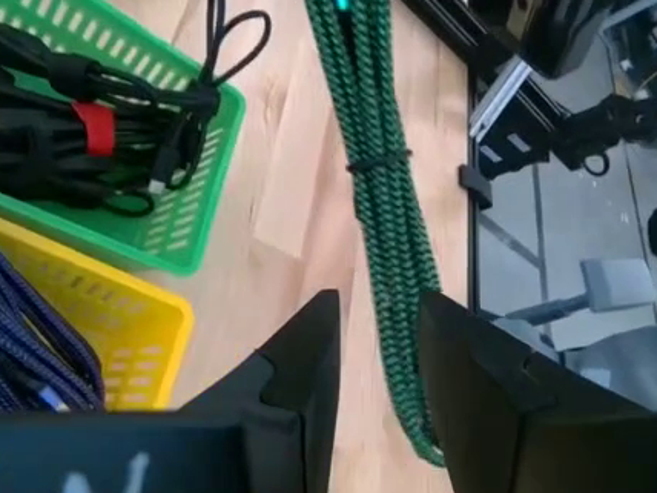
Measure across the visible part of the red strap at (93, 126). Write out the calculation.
Real size ≈ 2.4 cm
Edge pixels: (93, 103), (93, 155)
Apparent size = 155 - 103 = 52 px
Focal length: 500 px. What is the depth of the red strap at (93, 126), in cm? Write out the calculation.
Distance = focal length · real size / apparent size = 500 · 2.4 / 52 = 23.1 cm
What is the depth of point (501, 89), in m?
0.576
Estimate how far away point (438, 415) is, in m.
0.092
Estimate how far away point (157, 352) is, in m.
0.215
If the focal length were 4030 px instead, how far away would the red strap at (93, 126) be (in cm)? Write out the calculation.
Distance = focal length · real size / apparent size = 4030 · 2.4 / 52 = 186.0 cm
